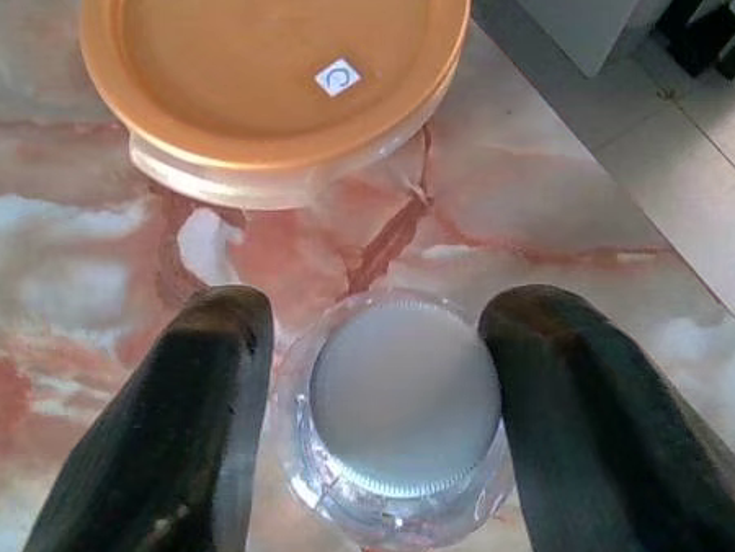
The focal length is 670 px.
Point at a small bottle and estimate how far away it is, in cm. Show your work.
Location: (386, 397)
Opposite edges: (370, 295), (407, 549)
Apparent size = √((407 − 370)² + (549 − 295)²) = 257 px
True size ≈ 3.9 cm
Distance from the camera = focal length × true size / apparent size = 670 × 3.9 / 257 = 10.2 cm
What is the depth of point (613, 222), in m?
0.247
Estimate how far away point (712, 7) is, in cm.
100.7
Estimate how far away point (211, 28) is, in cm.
22.0
